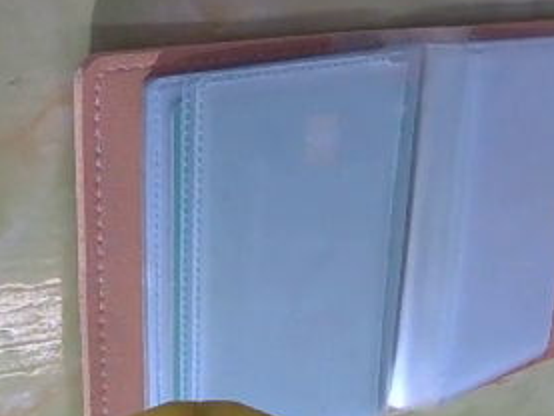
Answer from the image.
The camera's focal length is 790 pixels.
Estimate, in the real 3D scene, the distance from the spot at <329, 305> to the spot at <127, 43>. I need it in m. 0.077
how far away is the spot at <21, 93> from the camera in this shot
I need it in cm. 13.6
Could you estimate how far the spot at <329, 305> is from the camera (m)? 0.184
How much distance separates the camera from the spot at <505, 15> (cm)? 20.6
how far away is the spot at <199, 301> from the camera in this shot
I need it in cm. 16.2
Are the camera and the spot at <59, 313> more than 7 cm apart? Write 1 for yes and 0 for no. 1
